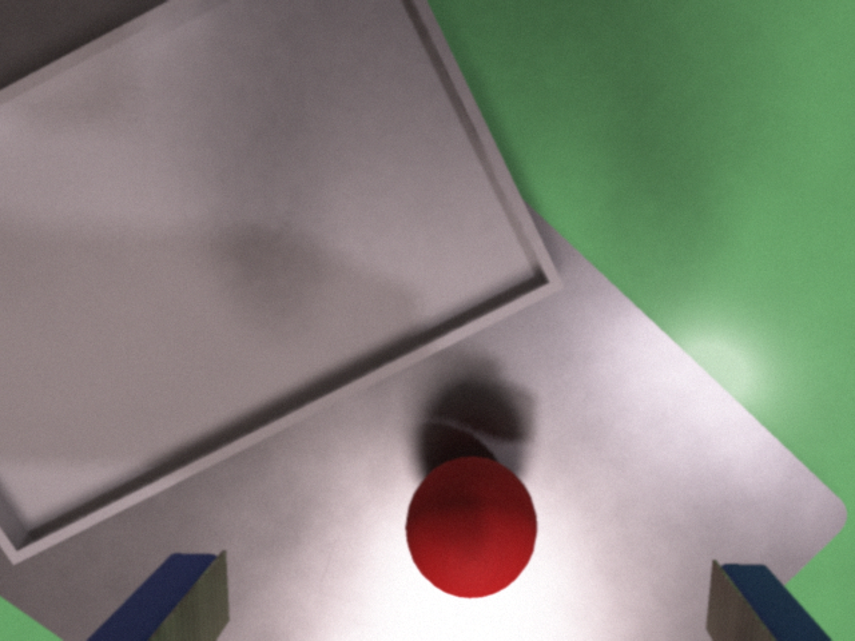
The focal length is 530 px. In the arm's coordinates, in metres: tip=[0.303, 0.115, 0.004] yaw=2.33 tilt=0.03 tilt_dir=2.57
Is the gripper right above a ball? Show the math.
Ball: at (470, 528)
Going straight down, the gripper lands at: (467, 515)
Error right in the picture ≈ 0.001 m
Error up in the picture ≈ -0.002 m
Picture right, in the arm's axes = (cos(yaw), sin(yaw)) = (cos(2.33), sin(2.33)) = (-0.688, 0.725)
Picture up, in the arm's axes = (-sin(yaw), cos(yaw)) = (-0.725, -0.688)
Move = error right × picture right + error up × picture up = 0.001 × (-0.688, 0.725) + (-0.002) × (-0.725, -0.688) = (0.001, 0.002) m
Target = tip + move = (0.303, 0.115) + (0.001, 0.002) = (0.304, 0.117) m
Distance to move = √(0.001² + 0.002²) = 0.002 m
Lined up (within 0.02 m)? 0.002 < 0.02, so yes
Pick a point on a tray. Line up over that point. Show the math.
Tray: at (198, 249)
Going straight down, the gripper lands at: (467, 515)
Error right in the picture ≈ -0.090 m
Error up in the picture ≈ 0.075 m
Picture right, in the arm's axes = (cos(yaw), sin(yaw)) = (cos(2.33), sin(2.33)) = (-0.688, 0.725)
Picture up, in the arm's axes = (-sin(yaw), cos(yaw)) = (-0.725, -0.688)
Move = error right × picture right + error up × picture up = -0.090 × (-0.688, 0.725) + 0.075 × (-0.725, -0.688) = (0.008, -0.117) m
Target = tip + move = (0.303, 0.115) + (0.008, -0.117) = (0.311, -0.002) m
Distance to move = √(0.008² + (-0.117)²) = 0.117 m
Already lined up (within 0.02 m)? 0.117 ≥ 0.02, so no
